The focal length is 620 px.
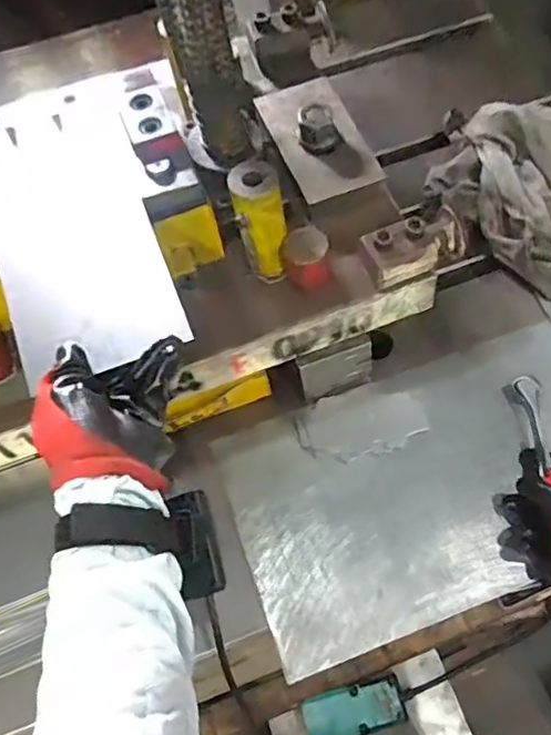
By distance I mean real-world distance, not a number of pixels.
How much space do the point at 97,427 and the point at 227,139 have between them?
32.3 centimetres

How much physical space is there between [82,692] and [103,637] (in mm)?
28

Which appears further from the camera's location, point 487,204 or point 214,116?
point 487,204

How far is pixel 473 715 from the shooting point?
46.21 inches

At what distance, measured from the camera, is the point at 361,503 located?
0.601 metres

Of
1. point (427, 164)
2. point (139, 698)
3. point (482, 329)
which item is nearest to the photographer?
point (139, 698)

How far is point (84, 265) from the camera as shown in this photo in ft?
1.712

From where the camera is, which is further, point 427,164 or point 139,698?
point 427,164

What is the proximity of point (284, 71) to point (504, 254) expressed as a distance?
0.309 m

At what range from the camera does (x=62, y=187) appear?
0.566 metres

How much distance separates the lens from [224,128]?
0.599m

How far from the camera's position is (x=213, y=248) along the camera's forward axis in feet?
1.962

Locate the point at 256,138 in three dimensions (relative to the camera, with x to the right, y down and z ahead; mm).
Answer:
(-13, -206, 617)

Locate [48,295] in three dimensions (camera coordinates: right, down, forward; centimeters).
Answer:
(-16.8, -5.0, 50.8)

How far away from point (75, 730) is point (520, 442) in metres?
0.486

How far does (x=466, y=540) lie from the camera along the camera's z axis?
0.573 meters

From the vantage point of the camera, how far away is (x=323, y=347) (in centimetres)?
60.3

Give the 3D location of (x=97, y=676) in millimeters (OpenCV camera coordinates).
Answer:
(-91, 159, 309)

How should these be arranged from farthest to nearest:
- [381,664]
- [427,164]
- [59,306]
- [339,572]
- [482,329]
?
[381,664] → [427,164] → [482,329] → [339,572] → [59,306]

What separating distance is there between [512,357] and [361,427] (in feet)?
0.622

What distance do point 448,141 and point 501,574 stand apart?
0.575 m

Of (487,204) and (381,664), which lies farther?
(381,664)

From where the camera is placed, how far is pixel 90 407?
1.345 ft
